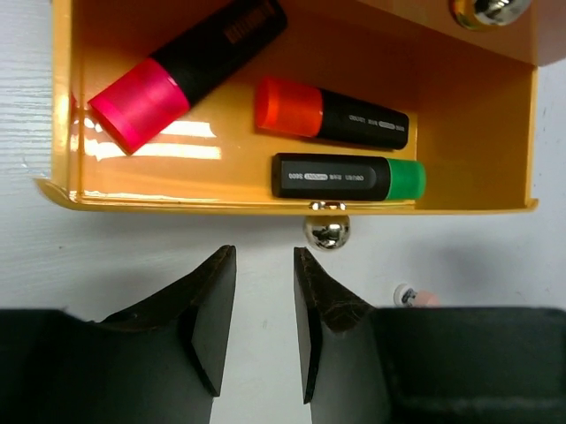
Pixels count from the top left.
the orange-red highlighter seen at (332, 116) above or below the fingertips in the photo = above
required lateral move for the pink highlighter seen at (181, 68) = left
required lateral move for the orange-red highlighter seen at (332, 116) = right
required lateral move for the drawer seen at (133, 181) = left
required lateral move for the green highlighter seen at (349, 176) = right
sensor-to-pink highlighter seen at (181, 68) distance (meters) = 0.15
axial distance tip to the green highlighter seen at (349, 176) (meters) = 0.06
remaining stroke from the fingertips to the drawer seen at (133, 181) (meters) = 0.03
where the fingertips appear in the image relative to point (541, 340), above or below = above
